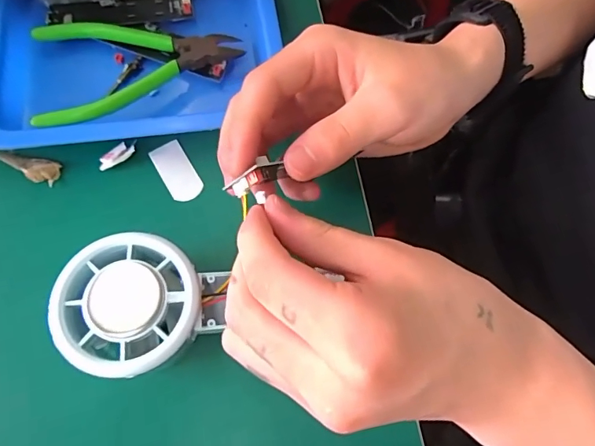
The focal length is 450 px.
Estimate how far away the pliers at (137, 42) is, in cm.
27.1
